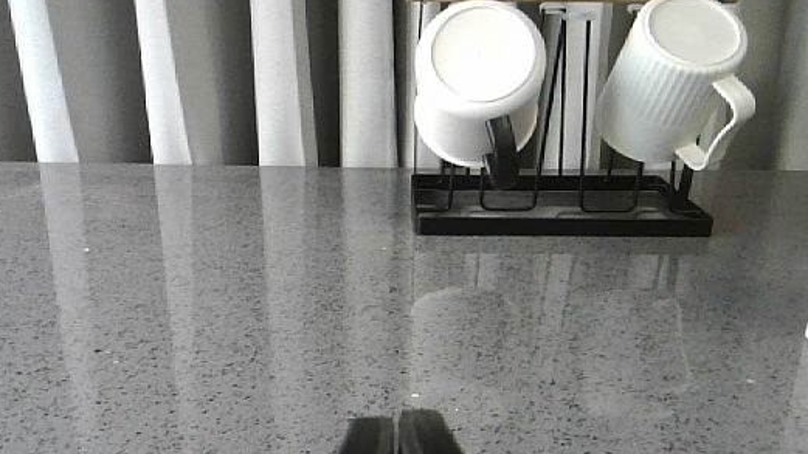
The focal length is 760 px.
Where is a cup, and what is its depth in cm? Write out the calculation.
Position in the image: (684, 47)
Edges: (619, 54), (752, 117)
Size in the image = √((752 − 619)² + (117 − 54)²) = 147 px
Real size ≈ 9.9 cm
Depth = focal length × real size / size in the image = 760 × 9.9 / 147 = 51.2 cm
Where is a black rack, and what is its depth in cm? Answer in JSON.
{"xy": [458, 199], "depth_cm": 65.5}
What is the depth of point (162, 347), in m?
0.400
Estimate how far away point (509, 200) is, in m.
0.648
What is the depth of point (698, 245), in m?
0.557
